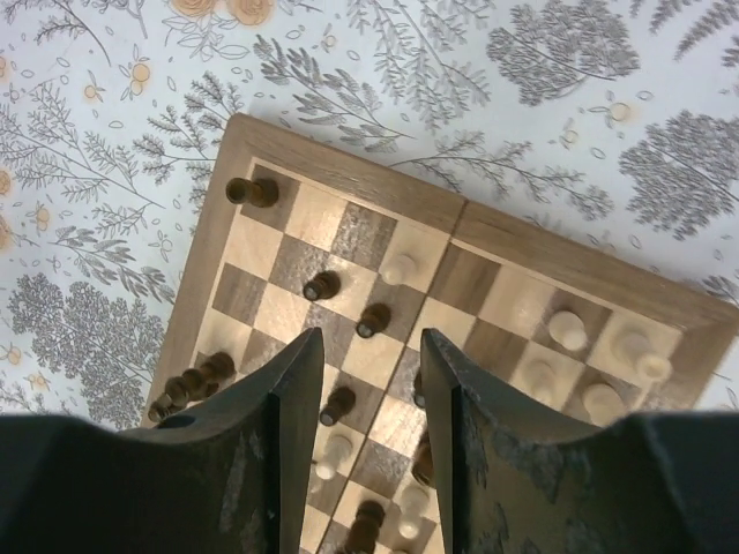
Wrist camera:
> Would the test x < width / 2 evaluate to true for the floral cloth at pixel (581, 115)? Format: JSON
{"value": "no"}
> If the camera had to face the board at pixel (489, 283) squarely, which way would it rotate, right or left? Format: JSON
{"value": "right"}
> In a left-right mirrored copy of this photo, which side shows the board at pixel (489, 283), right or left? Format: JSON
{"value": "left"}
